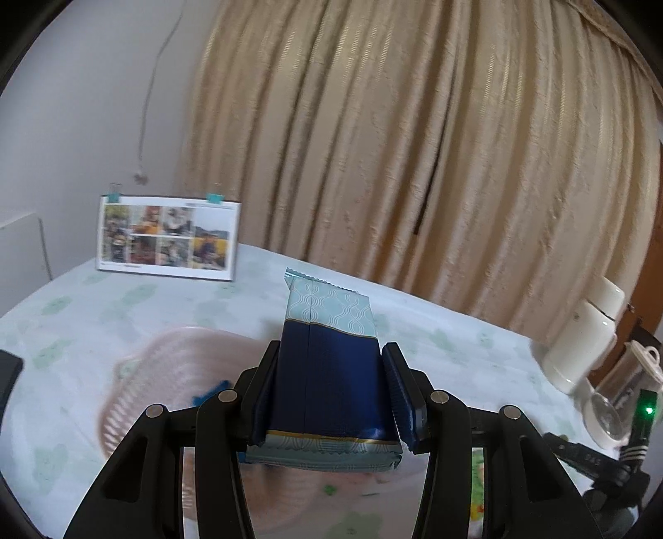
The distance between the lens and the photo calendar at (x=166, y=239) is 0.378 metres.
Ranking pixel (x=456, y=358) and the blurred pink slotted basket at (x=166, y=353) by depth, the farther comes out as pixel (x=456, y=358).
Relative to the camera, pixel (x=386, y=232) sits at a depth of 0.866 metres.
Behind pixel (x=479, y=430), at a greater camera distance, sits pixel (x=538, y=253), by 0.695 metres.
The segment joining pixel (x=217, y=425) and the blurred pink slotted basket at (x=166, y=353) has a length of 0.181 metres.
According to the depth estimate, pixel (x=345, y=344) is 0.108 metres from the camera.
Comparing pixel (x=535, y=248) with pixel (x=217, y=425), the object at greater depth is pixel (x=535, y=248).
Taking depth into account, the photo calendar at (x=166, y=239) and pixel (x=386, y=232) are 0.692 metres apart.
